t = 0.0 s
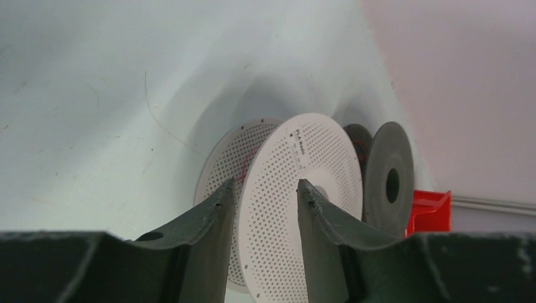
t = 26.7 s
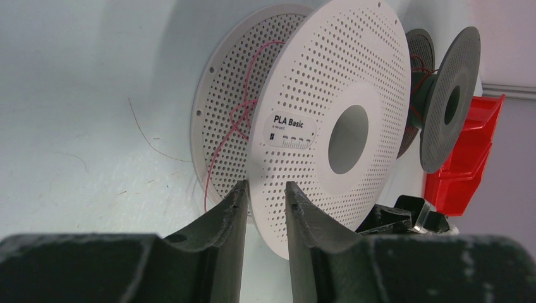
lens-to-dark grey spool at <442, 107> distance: 13.3 in
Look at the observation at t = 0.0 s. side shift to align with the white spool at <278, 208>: Right: 0.3 in
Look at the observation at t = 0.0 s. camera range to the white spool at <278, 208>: 9.1 in
